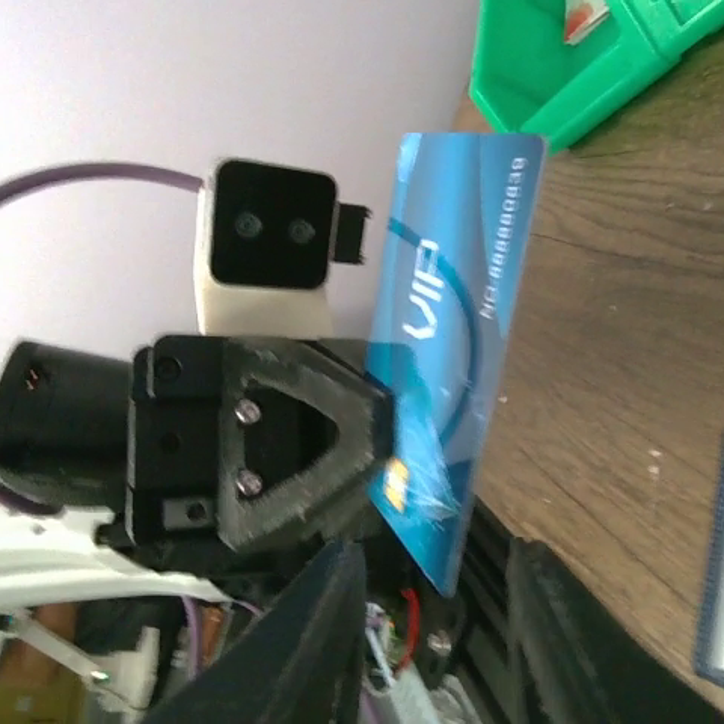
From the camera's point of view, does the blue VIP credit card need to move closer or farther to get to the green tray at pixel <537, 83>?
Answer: farther
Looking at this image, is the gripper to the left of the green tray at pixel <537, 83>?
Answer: yes
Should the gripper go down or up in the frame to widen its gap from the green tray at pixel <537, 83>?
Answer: down
